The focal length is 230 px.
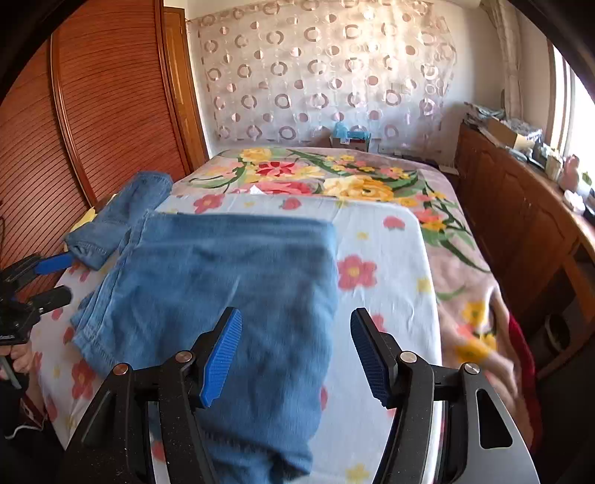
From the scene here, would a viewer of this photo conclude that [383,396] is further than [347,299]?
No

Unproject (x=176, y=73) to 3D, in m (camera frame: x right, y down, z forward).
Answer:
(-0.713, -1.093, 0.924)

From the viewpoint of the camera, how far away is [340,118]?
63.98 inches

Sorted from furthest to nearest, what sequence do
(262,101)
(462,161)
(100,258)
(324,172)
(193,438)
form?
(262,101) > (462,161) > (324,172) > (100,258) > (193,438)

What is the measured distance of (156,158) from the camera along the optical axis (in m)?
0.986

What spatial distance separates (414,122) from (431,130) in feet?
0.519

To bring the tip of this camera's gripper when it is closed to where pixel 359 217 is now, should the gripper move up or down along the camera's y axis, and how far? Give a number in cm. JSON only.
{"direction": "up", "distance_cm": 8.8}

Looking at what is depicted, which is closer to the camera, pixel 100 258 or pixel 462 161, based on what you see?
pixel 100 258

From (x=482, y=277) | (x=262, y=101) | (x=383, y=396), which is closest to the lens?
(x=383, y=396)

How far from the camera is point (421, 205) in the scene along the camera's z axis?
2.573 ft

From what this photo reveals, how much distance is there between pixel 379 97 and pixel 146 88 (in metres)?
1.612

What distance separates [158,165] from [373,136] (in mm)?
1593

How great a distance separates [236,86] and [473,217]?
2164 millimetres

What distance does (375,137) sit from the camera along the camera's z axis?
1642 millimetres

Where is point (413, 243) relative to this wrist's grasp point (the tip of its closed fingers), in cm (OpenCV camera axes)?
(14.6, -5.0, 13.0)

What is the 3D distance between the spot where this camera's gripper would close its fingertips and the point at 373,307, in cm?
10.4

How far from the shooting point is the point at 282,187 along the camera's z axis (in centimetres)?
94.3

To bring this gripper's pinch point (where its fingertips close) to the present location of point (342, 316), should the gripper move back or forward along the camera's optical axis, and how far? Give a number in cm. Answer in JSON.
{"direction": "forward", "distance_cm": 7.0}

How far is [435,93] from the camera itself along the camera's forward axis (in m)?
1.207

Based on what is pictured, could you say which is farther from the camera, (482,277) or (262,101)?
(262,101)

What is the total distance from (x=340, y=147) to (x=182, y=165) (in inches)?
44.91

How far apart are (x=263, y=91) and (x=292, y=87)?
0.254 m

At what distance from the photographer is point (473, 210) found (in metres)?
1.264

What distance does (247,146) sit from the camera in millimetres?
1975

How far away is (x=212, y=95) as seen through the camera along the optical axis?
1648mm

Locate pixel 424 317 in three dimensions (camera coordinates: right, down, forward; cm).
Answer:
(12.1, 6.0, 18.6)

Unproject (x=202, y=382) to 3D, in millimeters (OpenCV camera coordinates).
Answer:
(-32, 44, 65)
